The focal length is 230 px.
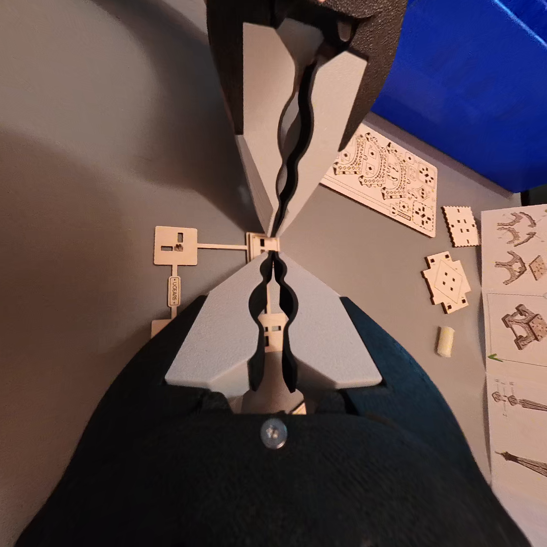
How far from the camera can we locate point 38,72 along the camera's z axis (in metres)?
0.144

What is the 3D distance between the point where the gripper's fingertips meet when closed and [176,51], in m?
0.180

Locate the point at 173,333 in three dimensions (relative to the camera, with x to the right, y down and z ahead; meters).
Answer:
(-0.034, 0.020, 0.078)

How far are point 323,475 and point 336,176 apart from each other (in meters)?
0.212

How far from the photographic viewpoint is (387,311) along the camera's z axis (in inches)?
7.79

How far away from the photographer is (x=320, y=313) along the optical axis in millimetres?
86

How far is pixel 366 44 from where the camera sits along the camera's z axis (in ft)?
0.361

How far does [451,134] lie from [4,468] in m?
0.423

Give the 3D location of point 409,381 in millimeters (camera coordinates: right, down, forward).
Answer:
(38, 30, 64)

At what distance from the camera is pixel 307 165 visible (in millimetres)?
134

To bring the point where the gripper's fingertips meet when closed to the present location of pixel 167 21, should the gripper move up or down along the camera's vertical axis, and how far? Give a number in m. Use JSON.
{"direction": "up", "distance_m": 0.187}

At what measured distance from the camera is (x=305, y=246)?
0.184 m

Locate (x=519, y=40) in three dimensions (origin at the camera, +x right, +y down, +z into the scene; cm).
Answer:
(17.8, -16.9, 16.7)

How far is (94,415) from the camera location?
56 mm

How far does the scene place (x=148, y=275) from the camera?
0.141 metres

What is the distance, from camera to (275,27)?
104mm

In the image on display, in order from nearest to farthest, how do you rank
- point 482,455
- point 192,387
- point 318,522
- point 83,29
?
point 318,522 → point 192,387 → point 83,29 → point 482,455

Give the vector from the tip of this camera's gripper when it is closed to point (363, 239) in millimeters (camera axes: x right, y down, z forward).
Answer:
(81, -16, 53)

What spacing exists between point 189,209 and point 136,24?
152mm

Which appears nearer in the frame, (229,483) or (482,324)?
(229,483)

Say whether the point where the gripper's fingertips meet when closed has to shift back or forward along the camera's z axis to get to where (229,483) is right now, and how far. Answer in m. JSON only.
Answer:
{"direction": "back", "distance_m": 0.110}

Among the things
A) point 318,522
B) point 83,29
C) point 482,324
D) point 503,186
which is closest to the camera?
point 318,522

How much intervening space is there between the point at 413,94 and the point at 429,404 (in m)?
0.277

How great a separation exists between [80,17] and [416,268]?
328mm

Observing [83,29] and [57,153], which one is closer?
[57,153]

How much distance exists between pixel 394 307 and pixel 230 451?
7.60 inches

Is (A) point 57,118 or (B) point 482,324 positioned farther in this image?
(B) point 482,324
